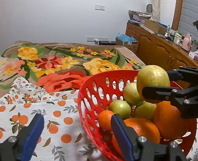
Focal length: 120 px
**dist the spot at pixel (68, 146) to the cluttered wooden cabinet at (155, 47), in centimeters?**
170.7 centimetres

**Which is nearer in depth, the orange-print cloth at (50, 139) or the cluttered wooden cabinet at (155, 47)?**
The orange-print cloth

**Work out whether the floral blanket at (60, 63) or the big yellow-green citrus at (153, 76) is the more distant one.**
The floral blanket

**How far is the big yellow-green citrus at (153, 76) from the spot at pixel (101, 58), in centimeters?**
97.1 centimetres

